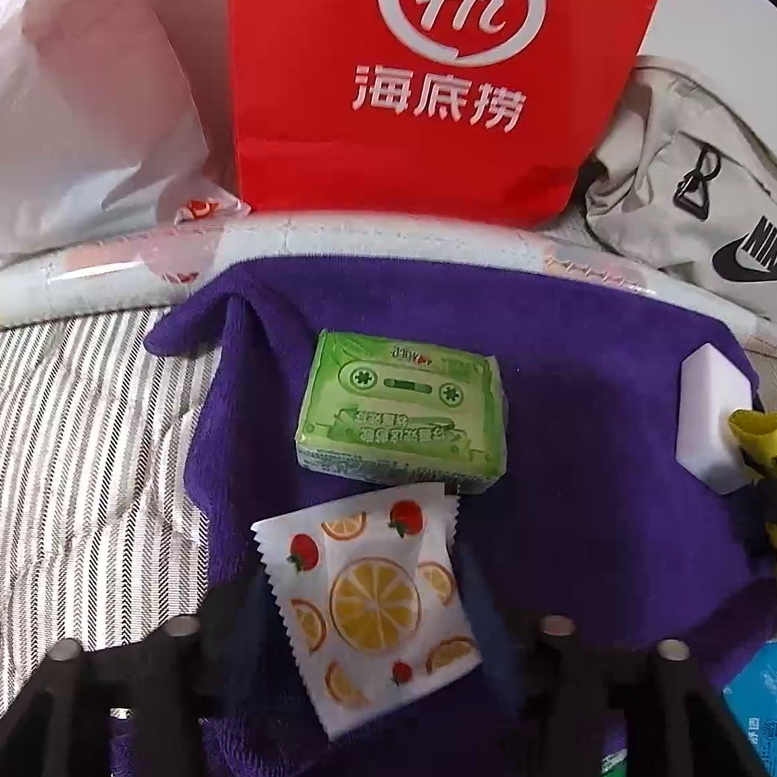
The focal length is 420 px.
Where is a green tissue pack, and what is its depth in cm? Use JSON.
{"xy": [403, 410], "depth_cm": 14.4}
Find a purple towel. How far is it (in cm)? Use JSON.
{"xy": [579, 390], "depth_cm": 19.8}
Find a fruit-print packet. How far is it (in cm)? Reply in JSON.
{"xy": [372, 603], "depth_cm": 11.0}
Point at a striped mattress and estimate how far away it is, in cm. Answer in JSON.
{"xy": [11, 471], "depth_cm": 14.3}
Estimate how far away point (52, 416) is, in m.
0.157
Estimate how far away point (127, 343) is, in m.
0.178
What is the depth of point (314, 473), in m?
0.157
